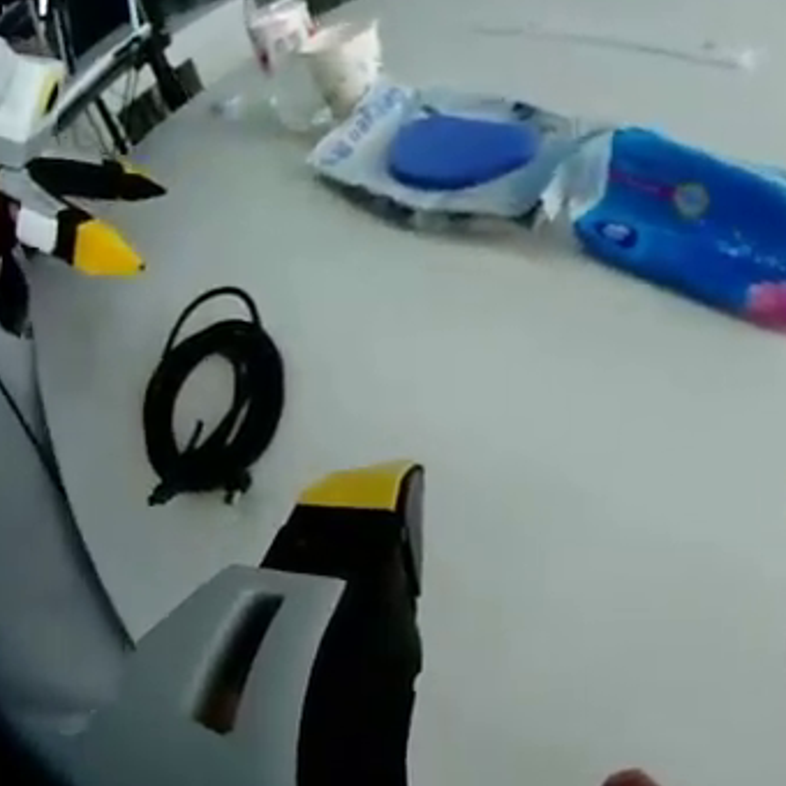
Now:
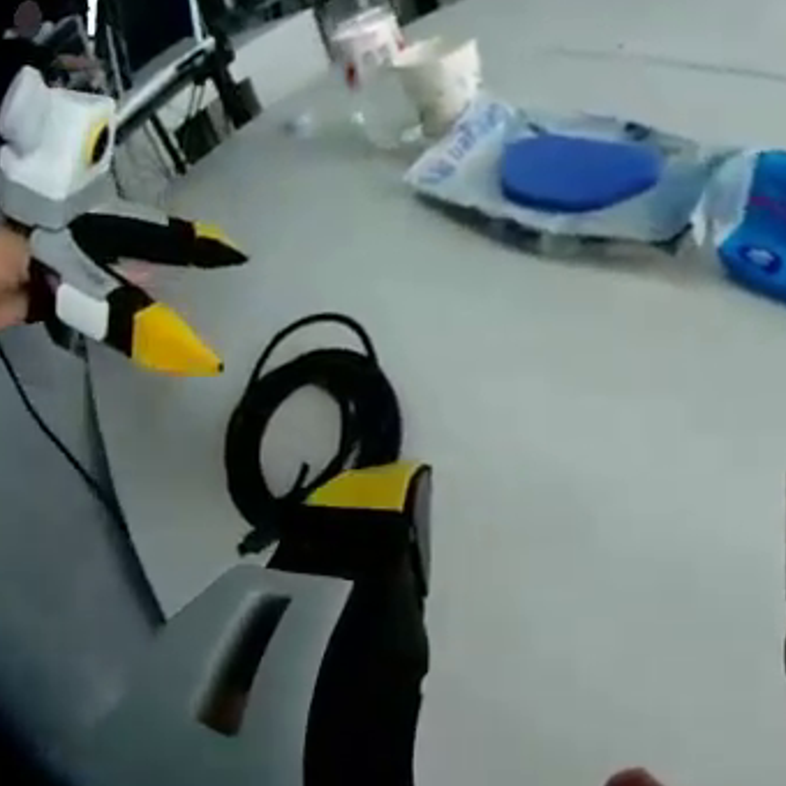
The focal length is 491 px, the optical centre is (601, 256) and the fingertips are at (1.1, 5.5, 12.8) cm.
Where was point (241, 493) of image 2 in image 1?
[155, 451]
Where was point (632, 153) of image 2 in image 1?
[513, 132]
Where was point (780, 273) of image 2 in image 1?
[635, 248]
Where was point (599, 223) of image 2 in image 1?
[469, 199]
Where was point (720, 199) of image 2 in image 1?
[579, 176]
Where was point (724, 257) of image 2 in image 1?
[580, 232]
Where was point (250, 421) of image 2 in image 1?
[166, 388]
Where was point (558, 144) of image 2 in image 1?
[449, 125]
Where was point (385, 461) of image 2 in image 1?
[271, 419]
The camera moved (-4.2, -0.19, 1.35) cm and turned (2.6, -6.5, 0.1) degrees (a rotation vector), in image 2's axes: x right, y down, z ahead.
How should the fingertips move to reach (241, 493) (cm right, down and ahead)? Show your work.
Match in image 1: (155, 451)
Lens distortion: too large to triangulate
Depth: about 16.3 cm
Right of the camera: about -16.9 cm
Down from the camera: about 11.1 cm
From the fingertips = (right, down, depth) - fingertips = (-16.9, 11.1, 16.3) - (1.1, 5.5, 12.8) = (-18.0, 5.6, 3.5) cm
Between the fingers? no
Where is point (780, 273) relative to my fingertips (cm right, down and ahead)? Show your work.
Match in image 1: (635, 248)
Lens distortion: too large to triangulate
Depth: about 22.0 cm
Right of the camera: about 8.4 cm
Down from the camera: about 0.8 cm
From the fingertips = (right, down, depth) - fingertips = (8.4, 0.8, 22.0) - (1.1, 5.5, 12.8) = (7.3, -4.7, 9.2) cm
Between the fingers? no
